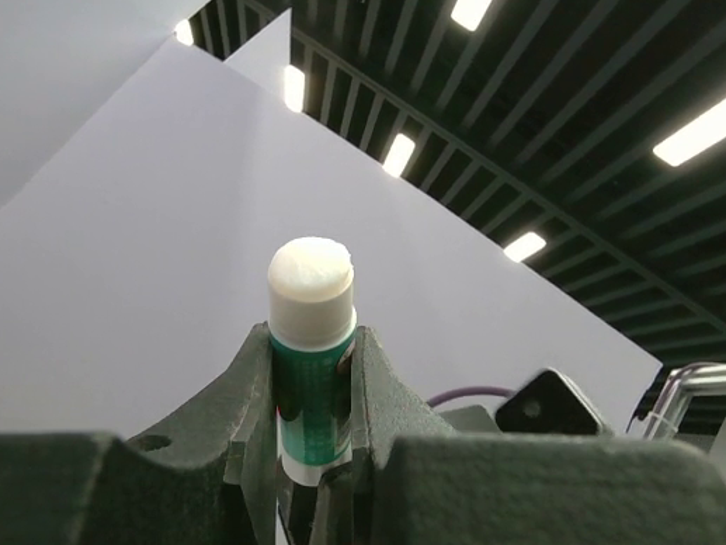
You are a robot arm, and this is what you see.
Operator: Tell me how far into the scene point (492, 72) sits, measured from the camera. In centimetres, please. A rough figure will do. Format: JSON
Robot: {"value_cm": 236}
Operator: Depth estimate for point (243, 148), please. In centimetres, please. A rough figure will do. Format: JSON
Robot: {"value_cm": 89}
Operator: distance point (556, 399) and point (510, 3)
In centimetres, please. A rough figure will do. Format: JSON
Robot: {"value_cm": 209}
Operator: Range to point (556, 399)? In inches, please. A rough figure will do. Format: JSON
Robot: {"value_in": 11}
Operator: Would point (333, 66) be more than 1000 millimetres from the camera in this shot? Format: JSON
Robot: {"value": true}
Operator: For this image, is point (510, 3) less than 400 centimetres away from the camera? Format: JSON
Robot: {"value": true}
